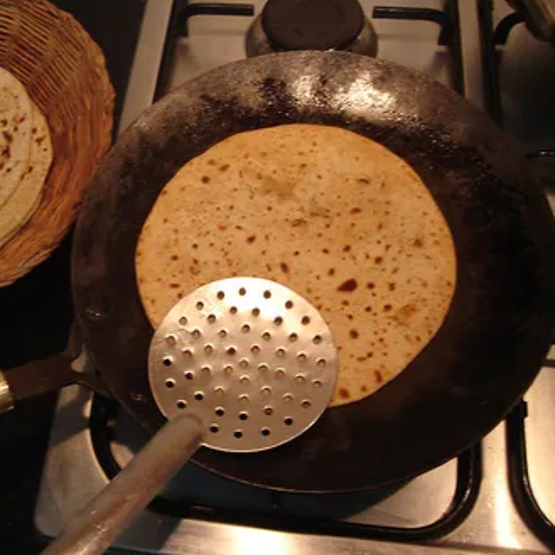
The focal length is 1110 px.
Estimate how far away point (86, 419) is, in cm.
64.4
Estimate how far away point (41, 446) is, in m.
0.656
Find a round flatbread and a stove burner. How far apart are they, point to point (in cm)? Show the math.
Round flatbread: at (309, 240), depth ≈ 65.8 cm
Stove burner: at (311, 21), depth ≈ 69.7 cm
Difference in the image plane ≈ 13.9 cm
Depth difference = 69.7 - 65.8 = 3.9 cm
Distance = sqrt(difference in the image plane^2 + depth difference^2) = sqrt(13.9^2 + 3.9^2) = 14.4 cm
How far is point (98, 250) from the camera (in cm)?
65.6
